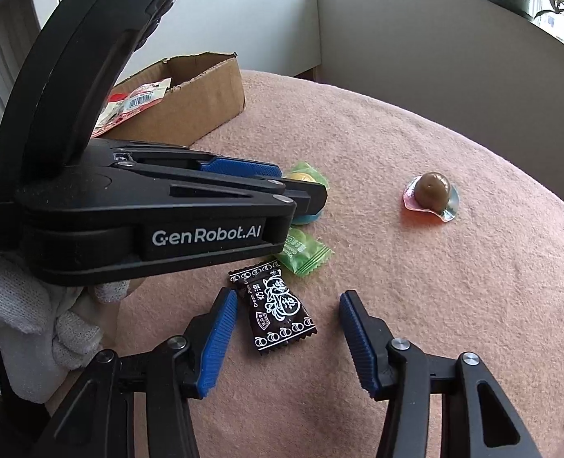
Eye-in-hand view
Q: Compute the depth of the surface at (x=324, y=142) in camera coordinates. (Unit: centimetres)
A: Roughly 20 centimetres.
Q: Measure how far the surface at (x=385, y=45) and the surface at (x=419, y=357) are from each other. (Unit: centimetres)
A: Roughly 70 centimetres.
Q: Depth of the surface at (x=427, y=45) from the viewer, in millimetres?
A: Roughly 407 millimetres.
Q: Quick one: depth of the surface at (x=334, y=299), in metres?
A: Roughly 0.12 metres.
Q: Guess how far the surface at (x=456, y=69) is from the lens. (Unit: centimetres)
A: Roughly 40 centimetres.
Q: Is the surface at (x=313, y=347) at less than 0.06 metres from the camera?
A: No.
